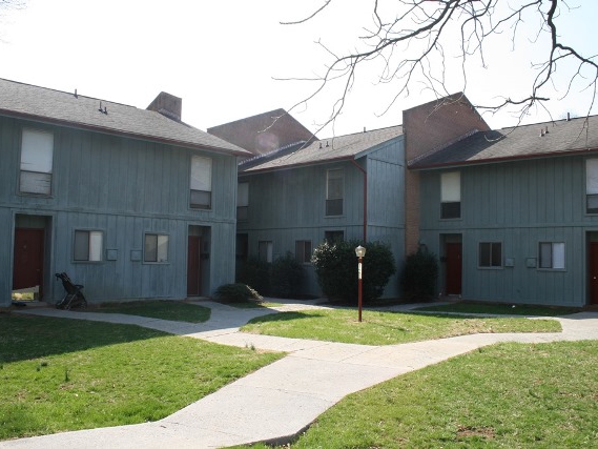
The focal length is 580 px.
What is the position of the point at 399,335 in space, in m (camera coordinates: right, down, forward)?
(2.14, 2.37, 12.29)

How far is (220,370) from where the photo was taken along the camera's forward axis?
857 centimetres

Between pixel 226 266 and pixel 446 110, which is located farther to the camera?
pixel 446 110

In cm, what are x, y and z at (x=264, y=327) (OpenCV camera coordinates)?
(-81, 242, 1369)

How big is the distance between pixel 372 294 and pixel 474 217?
5.63 meters

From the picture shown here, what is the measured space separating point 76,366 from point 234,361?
7.82ft

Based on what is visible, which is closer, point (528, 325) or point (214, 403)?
point (214, 403)

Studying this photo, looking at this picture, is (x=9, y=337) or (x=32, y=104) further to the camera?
(x=32, y=104)

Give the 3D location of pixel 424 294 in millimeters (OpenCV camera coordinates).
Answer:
(5147, 2897, 23787)

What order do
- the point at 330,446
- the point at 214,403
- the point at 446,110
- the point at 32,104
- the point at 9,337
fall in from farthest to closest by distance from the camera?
the point at 446,110 > the point at 32,104 > the point at 9,337 > the point at 214,403 > the point at 330,446

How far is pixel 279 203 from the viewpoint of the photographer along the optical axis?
26843mm

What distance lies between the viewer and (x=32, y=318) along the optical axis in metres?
14.6

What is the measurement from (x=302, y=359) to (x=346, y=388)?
85.9 inches

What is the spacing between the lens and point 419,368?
28.7 feet

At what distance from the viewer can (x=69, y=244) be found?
18006 millimetres

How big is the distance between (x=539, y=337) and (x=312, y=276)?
13.2 m

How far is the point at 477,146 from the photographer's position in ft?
81.7

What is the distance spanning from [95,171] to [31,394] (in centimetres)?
1234

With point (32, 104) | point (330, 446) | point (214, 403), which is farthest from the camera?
point (32, 104)

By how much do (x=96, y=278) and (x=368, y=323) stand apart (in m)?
9.08

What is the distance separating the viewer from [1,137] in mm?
16649

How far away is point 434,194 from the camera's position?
25020mm

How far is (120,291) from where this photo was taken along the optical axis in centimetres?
1905
